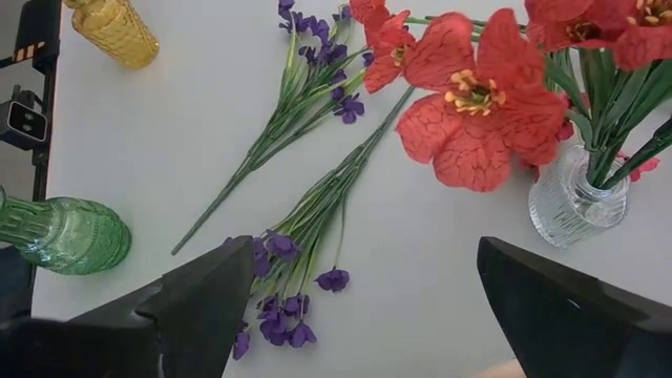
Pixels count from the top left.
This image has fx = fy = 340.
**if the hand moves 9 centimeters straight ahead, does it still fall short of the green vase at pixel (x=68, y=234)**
yes

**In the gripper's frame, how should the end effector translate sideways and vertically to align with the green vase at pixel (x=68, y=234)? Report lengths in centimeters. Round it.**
25 to the left; 9 down

